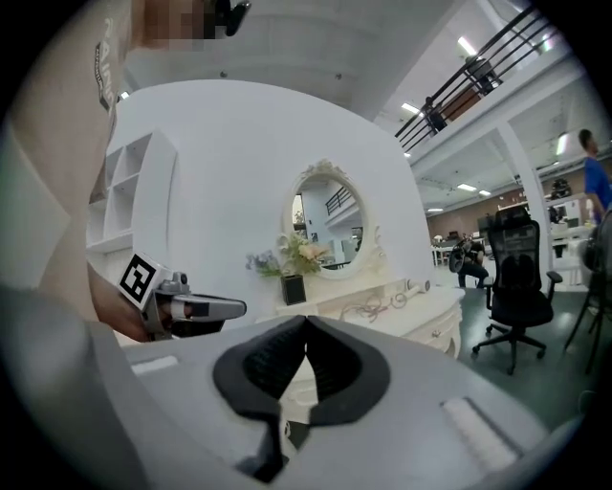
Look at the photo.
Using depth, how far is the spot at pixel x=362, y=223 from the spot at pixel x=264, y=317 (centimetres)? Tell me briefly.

About 81.4 centimeters apart.

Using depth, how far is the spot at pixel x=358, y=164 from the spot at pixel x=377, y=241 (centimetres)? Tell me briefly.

About 56.4 centimeters apart.

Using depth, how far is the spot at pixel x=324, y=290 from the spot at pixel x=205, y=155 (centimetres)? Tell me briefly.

About 113.7 centimeters apart.

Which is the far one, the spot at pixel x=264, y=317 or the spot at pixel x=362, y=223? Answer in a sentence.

The spot at pixel x=362, y=223 is the farther one.

